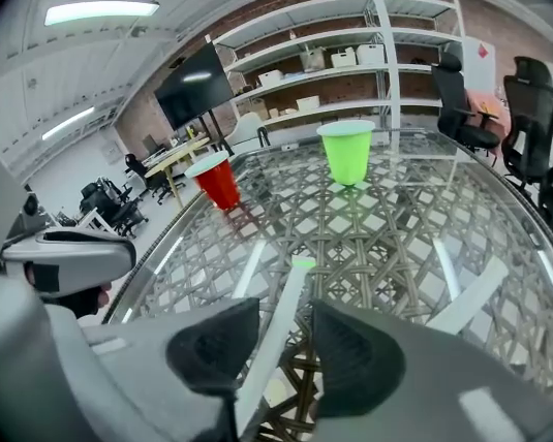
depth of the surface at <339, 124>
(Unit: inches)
7.5 inches
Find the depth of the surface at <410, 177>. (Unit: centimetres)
19.6 centimetres
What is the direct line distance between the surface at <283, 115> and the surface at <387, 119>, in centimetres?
153.5 centimetres
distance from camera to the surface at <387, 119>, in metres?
1.743 metres
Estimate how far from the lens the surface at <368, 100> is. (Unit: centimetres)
152.8 centimetres
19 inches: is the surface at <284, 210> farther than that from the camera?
Nope
